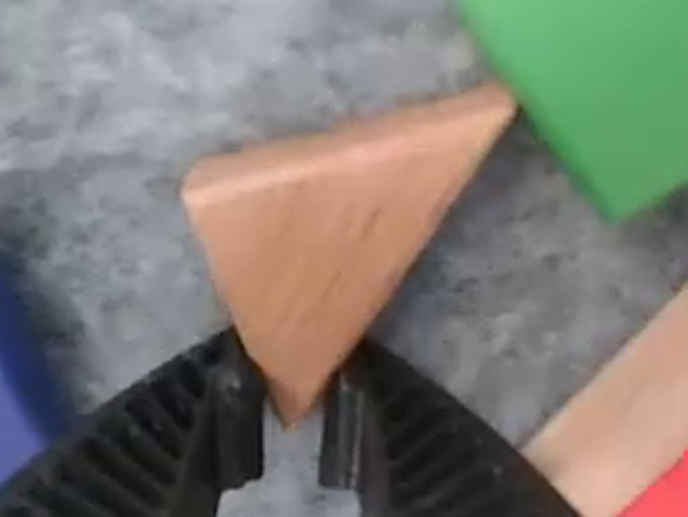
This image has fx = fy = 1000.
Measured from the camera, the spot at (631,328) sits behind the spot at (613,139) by 1 inch.
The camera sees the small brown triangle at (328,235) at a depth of 4 inches.
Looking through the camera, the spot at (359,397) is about 4 inches away.
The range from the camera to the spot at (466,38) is 4 inches.
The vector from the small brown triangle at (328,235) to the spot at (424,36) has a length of 1 inch.
